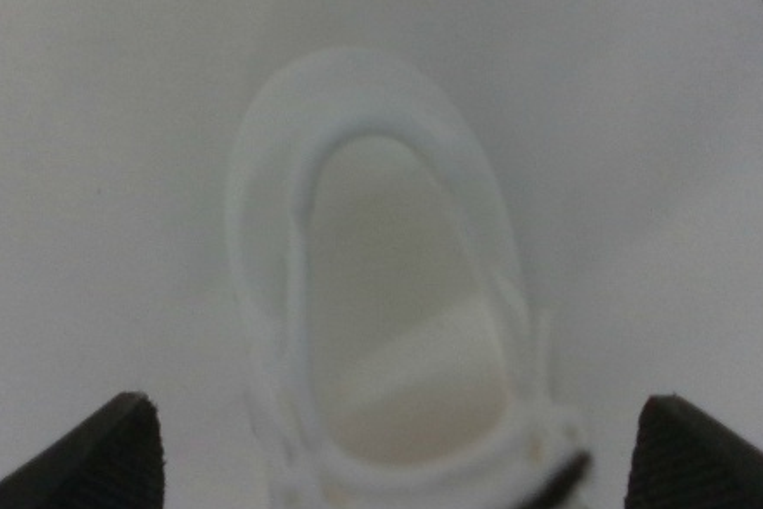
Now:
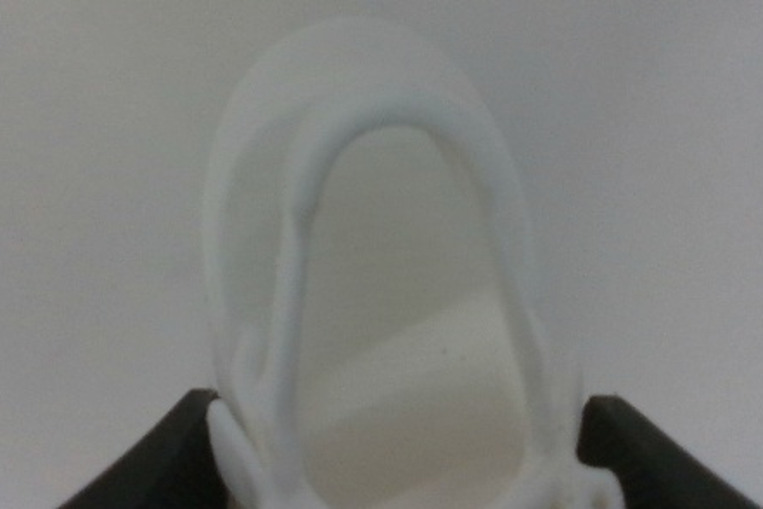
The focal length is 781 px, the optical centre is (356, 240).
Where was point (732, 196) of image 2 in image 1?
[762, 360]
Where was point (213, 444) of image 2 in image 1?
on the gripper
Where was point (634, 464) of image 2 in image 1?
on the gripper
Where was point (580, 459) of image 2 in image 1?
on the gripper
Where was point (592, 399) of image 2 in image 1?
on the gripper
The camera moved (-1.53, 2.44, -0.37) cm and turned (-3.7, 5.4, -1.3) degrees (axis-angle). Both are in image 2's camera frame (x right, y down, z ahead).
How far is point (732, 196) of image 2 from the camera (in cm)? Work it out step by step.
In image 1: (762, 360)
Lens distortion: small
Without the rotation = (762, 360) rotated by (3.7, -5.4, 1.3) degrees = (668, 313)
Shift in y = 313 - 196 = 117 px
Pixels from centre = 313 - 240 = 73 px
Depth = (focal length * move down - pixels from centre * move ahead) / shift = (781 * 2.44 - 73 * (-0.37)) / 117 = (1905.64 - (-27.01)) / 117 = 1932.65 / 117 = 16.5 cm
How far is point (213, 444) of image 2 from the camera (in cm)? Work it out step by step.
In image 1: it moves with the camera, so can't triangulate
Estimated depth: about 10.5 cm
